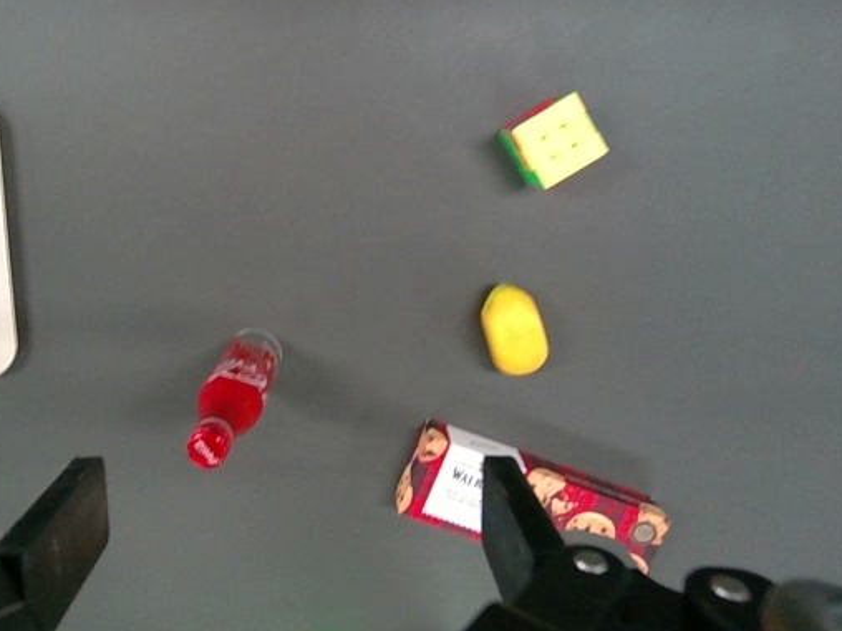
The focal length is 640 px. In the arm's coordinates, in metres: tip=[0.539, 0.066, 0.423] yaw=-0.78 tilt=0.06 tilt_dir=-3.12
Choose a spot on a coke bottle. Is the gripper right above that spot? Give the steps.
Coke bottle: at (232, 393)
Going straight down, the gripper lands at: (338, 225)
Gap right in the picture ≈ -0.078 m
Gap up in the picture ≈ -0.111 m
Picture right, in the arm's axes = (cos(yaw), sin(yaw)) = (cos(-0.78), sin(-0.78)) = (0.711, -0.703)
Picture up, in the arm's axes = (-sin(yaw), cos(yaw)) = (0.703, 0.711)
Move = gap right * picture right + gap up * picture up = -0.078 * (0.711, -0.703) + (-0.111) * (0.703, 0.711) = (-0.133, -0.024) m
New position = tip + move = (0.539, 0.066) + (-0.133, -0.024) = (0.406, 0.042) m
Distance to move = sqrt((-0.133)^2 + (-0.024)^2) = 0.135 m
Lined up (within 0.02 m)? 0.135 >= 0.02, so no
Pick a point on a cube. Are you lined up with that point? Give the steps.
Cube: at (549, 141)
Going straight down, the gripper lands at: (338, 225)
Gap right in the picture ≈ 0.172 m
Gap up in the picture ≈ 0.073 m
Picture right, in the arm's axes = (cos(yaw), sin(yaw)) = (cos(-0.78), sin(-0.78)) = (0.711, -0.703)
Picture up, in the arm's axes = (-sin(yaw), cos(yaw)) = (0.703, 0.711)
Move = gap right * picture right + gap up * picture up = 0.172 * (0.711, -0.703) + 0.073 * (0.703, 0.711) = (0.174, -0.069) m
New position = tip + move = (0.539, 0.066) + (0.174, -0.069) = (0.713, -0.003) m
Distance to move = sqrt(0.174^2 + (-0.069)^2) = 0.187 m
Lined up (within 0.02 m)? 0.187 >= 0.02, so no
